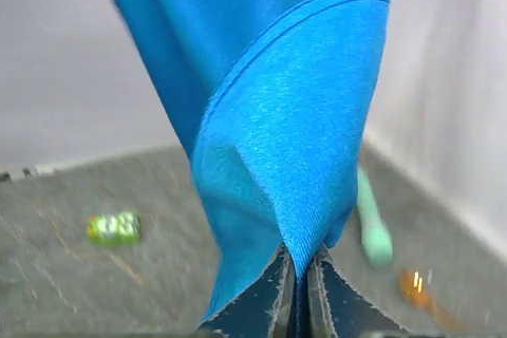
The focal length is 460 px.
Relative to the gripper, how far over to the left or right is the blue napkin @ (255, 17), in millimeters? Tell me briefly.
17 mm to the left, approximately.
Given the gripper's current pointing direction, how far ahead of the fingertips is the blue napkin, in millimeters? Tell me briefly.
Roughly 73 mm.
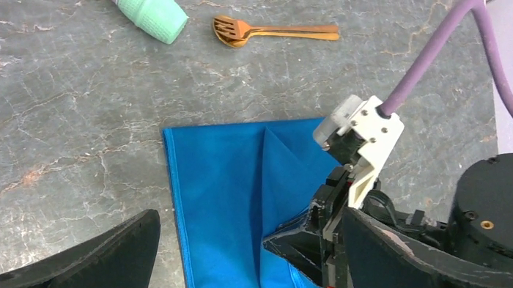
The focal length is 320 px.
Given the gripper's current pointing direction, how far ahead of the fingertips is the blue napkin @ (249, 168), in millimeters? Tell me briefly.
Roughly 175 mm.
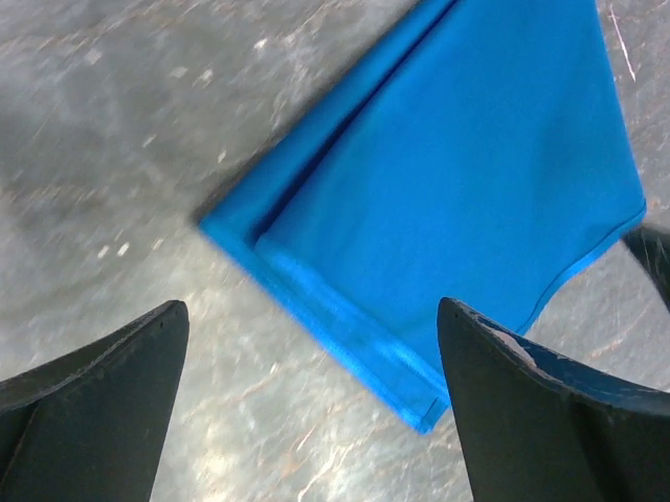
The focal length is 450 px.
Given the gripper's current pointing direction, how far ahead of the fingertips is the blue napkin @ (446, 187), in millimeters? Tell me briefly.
Roughly 113 mm.
